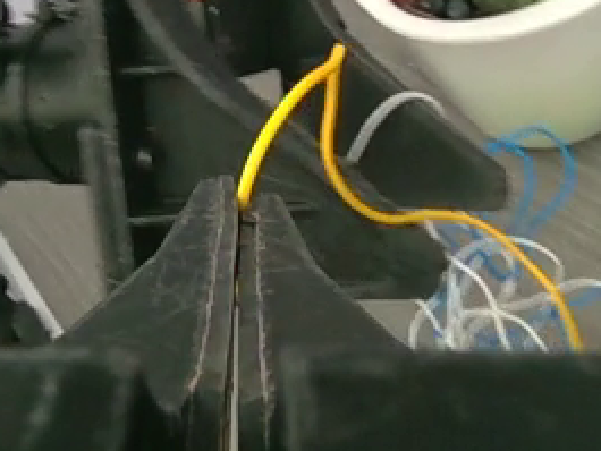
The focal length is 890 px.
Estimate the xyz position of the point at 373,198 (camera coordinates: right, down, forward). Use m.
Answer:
(0.018, -0.007, 0.223)

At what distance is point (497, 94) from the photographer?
499 mm

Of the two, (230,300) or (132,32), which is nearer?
(230,300)

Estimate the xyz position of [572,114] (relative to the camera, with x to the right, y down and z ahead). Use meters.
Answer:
(0.155, -0.064, 0.512)

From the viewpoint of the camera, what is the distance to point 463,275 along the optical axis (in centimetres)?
52.4

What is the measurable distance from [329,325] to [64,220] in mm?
659

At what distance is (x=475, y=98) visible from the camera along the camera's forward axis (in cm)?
52.0

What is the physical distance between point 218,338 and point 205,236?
33 millimetres

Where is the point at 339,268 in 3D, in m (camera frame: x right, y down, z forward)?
(0.010, 0.010, 0.229)

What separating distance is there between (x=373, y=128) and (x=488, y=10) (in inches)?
11.56

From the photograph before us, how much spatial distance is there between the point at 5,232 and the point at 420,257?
1.947 ft

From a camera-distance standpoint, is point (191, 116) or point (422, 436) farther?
point (191, 116)

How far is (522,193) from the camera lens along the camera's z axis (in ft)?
1.802

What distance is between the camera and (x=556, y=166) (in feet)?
1.801

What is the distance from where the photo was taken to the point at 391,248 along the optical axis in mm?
223

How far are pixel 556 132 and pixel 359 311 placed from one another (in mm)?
459

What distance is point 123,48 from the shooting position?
22.2 centimetres

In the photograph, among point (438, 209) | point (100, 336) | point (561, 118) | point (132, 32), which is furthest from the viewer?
point (561, 118)

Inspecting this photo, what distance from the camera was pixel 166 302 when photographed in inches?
3.75

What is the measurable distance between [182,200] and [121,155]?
0.023m

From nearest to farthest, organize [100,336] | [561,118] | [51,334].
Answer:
[100,336]
[561,118]
[51,334]

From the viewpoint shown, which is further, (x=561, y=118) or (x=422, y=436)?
(x=561, y=118)

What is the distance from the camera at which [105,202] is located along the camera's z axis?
0.746ft
